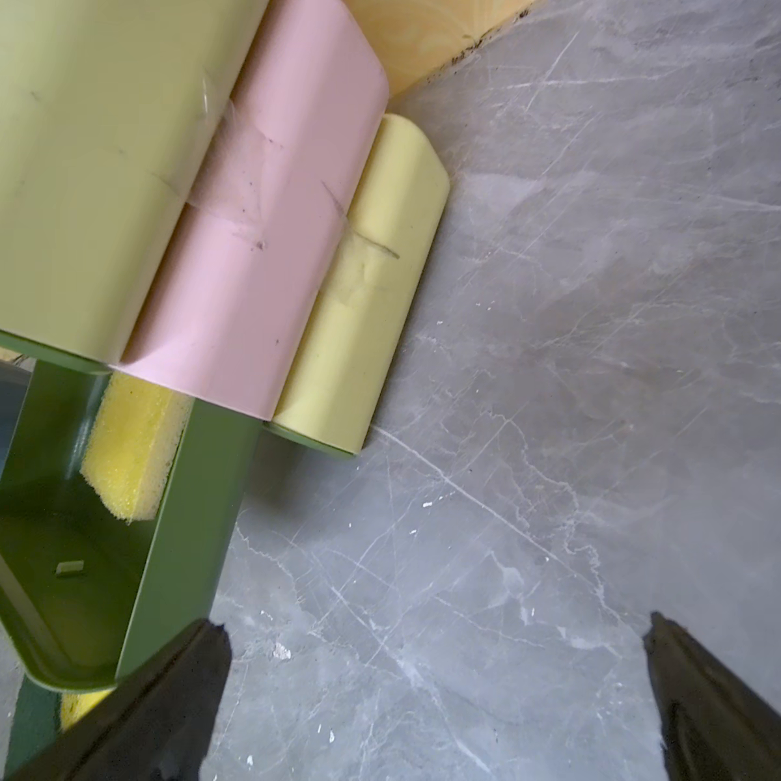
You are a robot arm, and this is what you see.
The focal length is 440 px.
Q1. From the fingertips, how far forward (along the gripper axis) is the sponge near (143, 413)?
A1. roughly 164 millimeters

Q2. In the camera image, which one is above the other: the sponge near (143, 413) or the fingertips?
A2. the sponge near (143, 413)

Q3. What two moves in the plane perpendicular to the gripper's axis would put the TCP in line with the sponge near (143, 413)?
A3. left by 169 millimeters, down by 38 millimeters

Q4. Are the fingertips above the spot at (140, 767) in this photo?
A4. yes

